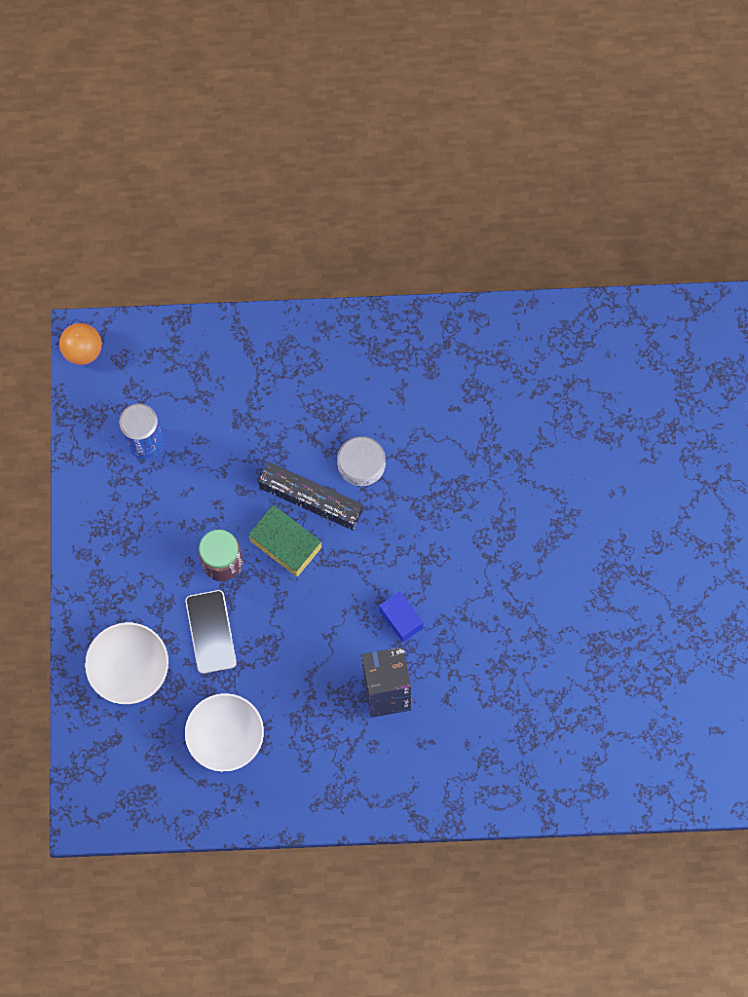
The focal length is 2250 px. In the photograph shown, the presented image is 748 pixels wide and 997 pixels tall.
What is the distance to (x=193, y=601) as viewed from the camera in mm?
3922

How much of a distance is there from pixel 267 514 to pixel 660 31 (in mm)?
1801

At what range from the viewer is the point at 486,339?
406.4 centimetres

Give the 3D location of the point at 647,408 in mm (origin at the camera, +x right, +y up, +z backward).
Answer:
(489, 161, -4021)

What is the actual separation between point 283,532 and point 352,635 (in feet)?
0.708

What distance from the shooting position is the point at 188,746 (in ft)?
12.500

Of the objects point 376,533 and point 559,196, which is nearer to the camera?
point 376,533

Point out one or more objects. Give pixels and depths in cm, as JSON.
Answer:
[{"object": "can", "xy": [361, 461], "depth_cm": 396.4}, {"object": "box", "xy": [387, 682], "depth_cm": 368.6}]

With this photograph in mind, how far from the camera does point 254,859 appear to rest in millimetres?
4570

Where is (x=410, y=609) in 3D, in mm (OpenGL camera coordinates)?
(63, -192, -3876)

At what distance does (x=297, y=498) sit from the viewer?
154.92 inches

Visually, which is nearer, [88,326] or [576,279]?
[88,326]

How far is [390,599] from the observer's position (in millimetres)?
3882

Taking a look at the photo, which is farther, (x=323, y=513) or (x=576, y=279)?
(x=576, y=279)

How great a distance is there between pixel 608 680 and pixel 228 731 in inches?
26.02

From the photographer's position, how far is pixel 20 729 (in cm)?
465.4

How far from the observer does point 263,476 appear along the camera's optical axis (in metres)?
3.947

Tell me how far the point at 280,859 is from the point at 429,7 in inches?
77.25
